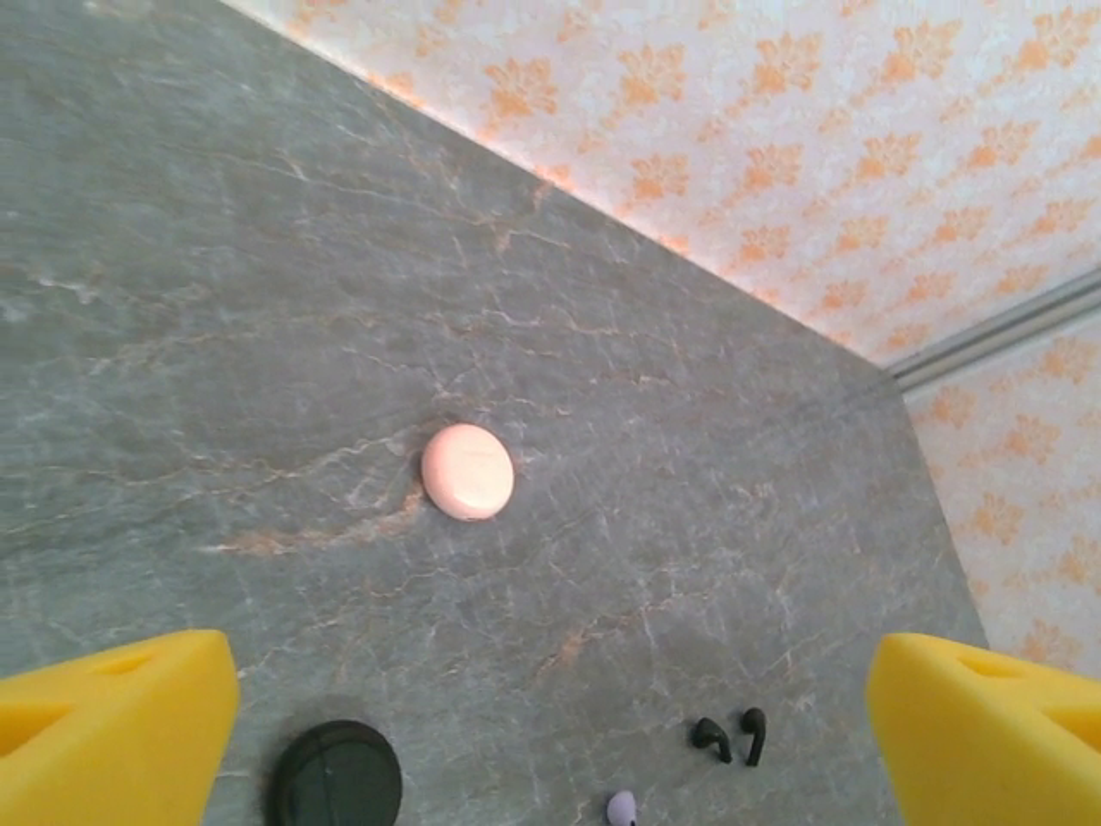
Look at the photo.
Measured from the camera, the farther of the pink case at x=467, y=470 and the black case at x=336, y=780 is the pink case.
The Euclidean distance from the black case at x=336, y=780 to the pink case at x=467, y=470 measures 144 millimetres.
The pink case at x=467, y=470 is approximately 50 millimetres in width.
